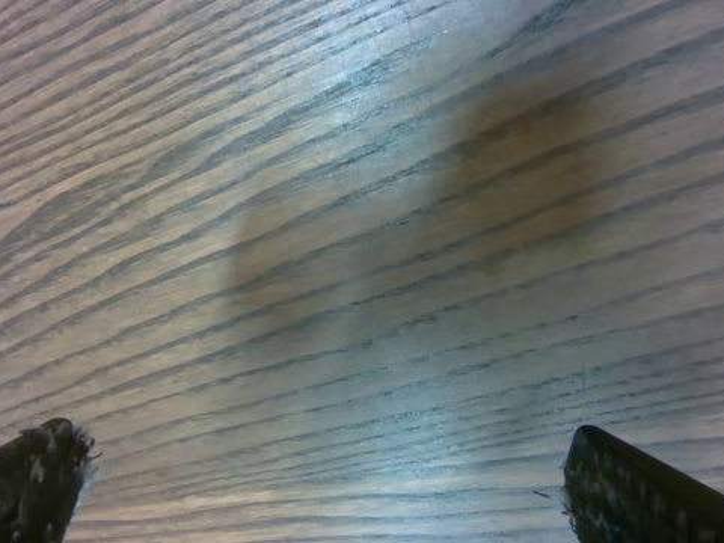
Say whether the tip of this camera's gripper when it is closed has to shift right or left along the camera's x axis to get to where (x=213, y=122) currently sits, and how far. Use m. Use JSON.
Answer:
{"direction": "left", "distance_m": 0.035}

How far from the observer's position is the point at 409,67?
0.121m

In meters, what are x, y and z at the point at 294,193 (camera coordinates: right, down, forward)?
(-0.019, -0.022, 0.136)

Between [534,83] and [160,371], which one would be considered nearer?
[534,83]

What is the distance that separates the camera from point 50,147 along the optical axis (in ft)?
0.471

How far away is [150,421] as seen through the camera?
172 millimetres

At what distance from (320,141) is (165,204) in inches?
2.04

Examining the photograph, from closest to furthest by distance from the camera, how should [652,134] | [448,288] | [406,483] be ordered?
[652,134], [448,288], [406,483]

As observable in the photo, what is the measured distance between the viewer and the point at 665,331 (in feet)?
0.431

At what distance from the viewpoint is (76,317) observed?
163 mm

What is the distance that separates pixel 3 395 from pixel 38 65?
0.126 meters

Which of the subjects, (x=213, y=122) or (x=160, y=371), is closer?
(x=213, y=122)

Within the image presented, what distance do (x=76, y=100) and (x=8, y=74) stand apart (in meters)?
0.023

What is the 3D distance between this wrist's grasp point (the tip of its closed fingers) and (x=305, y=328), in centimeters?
5.8

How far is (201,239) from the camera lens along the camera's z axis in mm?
145

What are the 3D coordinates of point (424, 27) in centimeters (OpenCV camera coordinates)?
(1.5, -5.8, 11.7)

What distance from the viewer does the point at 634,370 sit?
0.136m

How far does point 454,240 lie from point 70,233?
12.1 cm

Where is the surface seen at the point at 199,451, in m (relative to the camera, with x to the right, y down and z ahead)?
(-0.058, 0.065, 0.173)

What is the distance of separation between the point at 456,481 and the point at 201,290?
101 mm

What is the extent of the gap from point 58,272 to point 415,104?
12.8 centimetres

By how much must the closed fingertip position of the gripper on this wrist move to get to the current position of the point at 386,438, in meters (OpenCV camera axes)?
(0.014, 0.019, 0.062)

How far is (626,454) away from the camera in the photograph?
81 mm

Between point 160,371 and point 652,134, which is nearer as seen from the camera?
point 652,134

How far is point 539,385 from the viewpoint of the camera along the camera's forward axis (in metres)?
0.142

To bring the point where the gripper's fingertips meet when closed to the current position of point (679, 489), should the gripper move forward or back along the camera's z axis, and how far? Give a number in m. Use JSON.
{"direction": "back", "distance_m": 0.025}

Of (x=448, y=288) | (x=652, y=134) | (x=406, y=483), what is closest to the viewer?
(x=652, y=134)
